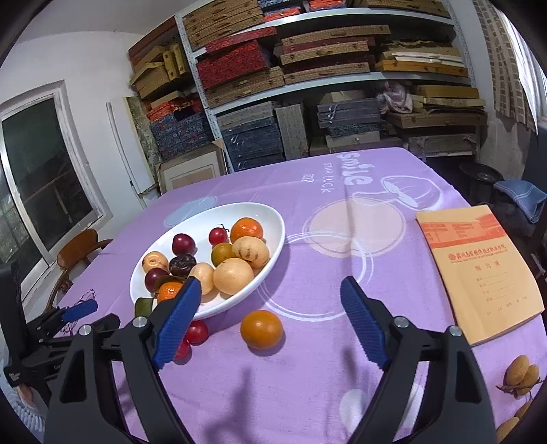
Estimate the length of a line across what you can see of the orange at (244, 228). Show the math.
Physical size ≈ 4.3 cm
Edge pixels: (230, 231), (261, 226)
Size in the image = √((261 - 230)² + (231 - 226)²) = 31 px
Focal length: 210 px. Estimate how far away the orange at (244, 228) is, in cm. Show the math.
Distance from the camera = focal length × physical size / size in the image = 210 × 4.3 / 31 = 29.1 cm
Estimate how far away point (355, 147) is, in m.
1.17
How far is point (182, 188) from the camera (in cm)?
80.9
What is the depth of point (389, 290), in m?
0.19
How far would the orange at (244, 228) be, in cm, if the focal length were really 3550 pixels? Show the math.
Distance from the camera = focal length × physical size / size in the image = 3550 × 4.3 / 31 = 492.4 cm
